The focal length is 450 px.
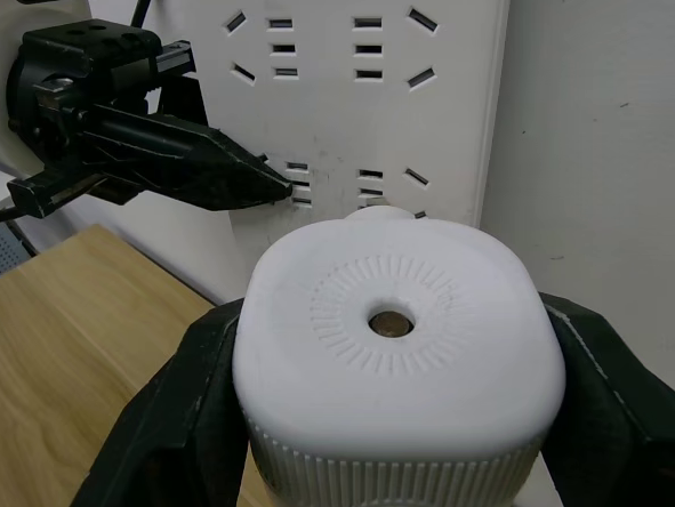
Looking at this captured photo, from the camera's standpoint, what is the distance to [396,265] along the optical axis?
87 millimetres

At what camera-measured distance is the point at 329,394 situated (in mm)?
65

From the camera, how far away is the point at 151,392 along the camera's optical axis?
65 millimetres

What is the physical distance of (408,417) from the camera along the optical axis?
0.063 m

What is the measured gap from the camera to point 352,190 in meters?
0.147

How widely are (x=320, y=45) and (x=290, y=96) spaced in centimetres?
1.9

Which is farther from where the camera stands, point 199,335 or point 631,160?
point 631,160

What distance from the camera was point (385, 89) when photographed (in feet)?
0.408

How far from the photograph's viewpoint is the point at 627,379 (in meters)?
0.063

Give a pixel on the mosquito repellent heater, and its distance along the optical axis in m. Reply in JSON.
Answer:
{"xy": [393, 351], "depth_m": 0.072}

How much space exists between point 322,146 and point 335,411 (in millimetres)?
97

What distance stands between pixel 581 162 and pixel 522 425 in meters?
0.111

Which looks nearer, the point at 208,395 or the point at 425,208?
the point at 208,395

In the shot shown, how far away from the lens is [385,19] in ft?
0.374

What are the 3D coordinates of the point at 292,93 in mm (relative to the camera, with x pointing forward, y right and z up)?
(136, -13, 49)

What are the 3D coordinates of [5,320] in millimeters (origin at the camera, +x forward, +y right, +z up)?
(466, -347, -70)

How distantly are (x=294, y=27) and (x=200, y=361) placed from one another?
0.097 m

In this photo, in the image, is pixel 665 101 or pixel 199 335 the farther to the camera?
pixel 665 101
